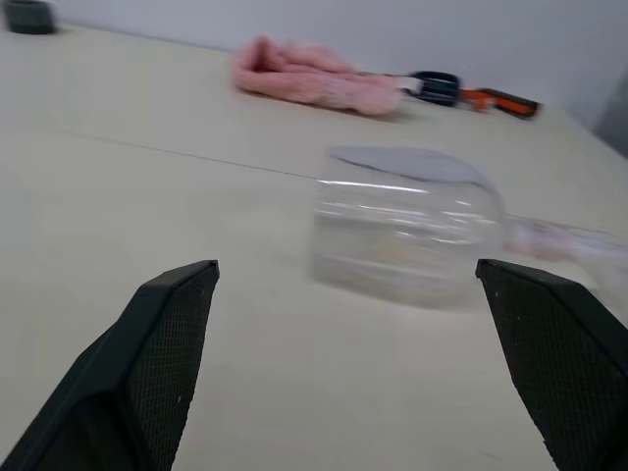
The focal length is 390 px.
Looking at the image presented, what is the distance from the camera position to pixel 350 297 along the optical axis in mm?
200

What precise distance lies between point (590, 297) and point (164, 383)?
8.0 centimetres

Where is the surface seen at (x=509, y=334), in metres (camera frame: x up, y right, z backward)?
(-0.022, 0.046, -0.088)

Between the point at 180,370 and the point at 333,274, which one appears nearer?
the point at 180,370

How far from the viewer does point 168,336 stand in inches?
2.76

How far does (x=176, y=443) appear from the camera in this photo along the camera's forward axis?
7.3cm

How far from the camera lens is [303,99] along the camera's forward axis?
470 mm

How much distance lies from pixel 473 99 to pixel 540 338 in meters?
0.59

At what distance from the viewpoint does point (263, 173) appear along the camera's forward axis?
304mm

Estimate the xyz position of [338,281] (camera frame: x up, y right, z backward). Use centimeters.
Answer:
(-2.4, 1.6, -20.7)

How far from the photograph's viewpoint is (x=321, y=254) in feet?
0.72

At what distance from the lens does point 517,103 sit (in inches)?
22.71

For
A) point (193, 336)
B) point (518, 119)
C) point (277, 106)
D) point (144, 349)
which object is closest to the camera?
point (144, 349)

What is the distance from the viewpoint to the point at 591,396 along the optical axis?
0.06 metres

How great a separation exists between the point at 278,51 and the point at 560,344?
0.53 meters

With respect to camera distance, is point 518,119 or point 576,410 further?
point 518,119

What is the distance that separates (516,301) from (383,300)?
117mm

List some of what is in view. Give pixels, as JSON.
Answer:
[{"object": "wine glass", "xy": [406, 231]}]
